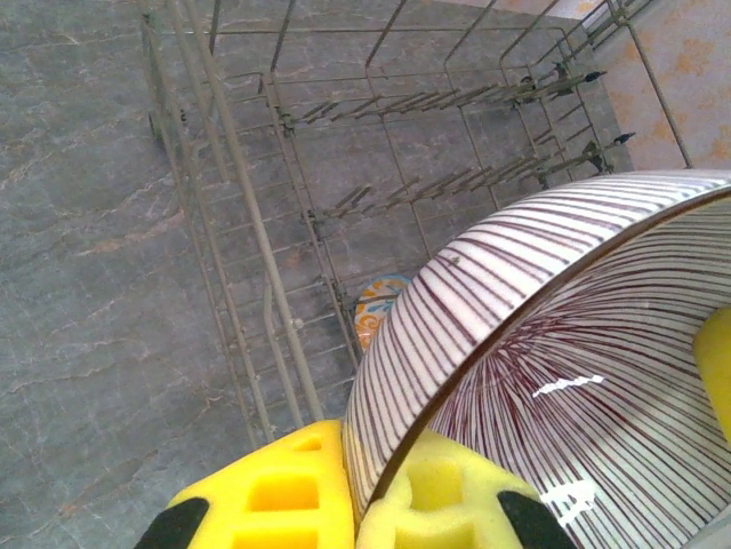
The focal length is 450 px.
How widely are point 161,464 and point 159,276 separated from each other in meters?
0.160

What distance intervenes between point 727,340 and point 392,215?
41.3cm

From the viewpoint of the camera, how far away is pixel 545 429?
0.132m

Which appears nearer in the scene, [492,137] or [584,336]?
[584,336]

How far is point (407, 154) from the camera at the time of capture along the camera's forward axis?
534 millimetres

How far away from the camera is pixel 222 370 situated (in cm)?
40.2

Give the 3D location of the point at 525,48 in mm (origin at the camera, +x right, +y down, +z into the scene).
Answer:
(247, -337, 662)

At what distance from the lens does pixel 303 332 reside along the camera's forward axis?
17.17 inches

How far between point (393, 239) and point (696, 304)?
39.3 centimetres

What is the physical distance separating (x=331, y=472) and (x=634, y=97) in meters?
0.866

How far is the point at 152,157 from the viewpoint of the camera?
424 millimetres

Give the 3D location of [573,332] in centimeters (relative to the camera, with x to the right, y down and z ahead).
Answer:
(6.1, 1.6, 12.7)

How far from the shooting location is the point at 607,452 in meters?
0.129

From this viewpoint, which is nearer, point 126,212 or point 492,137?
point 126,212

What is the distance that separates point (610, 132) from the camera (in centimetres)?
68.9

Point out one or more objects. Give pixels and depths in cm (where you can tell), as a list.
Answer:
- dish rack [263,263]
- orange-and-teal bowl [377,309]
- striped bowl [548,378]: 13.2 cm

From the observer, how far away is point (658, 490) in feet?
0.401

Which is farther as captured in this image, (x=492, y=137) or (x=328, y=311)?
(x=492, y=137)
